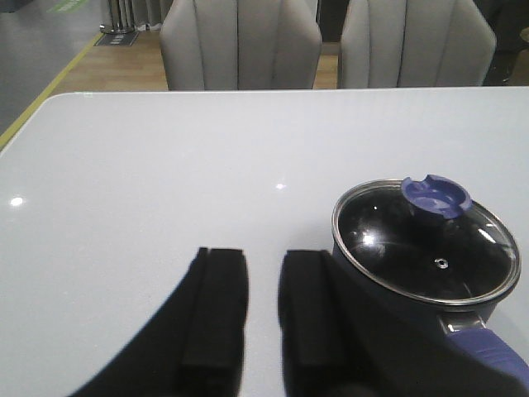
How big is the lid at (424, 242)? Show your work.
True size ≈ 17.0 cm
Edges: (341, 250), (509, 234)
Size in pixels = √((509 - 341)² + (250 - 234)²) = 169 px
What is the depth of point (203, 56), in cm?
123.7
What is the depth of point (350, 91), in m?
0.923
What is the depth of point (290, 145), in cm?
71.2
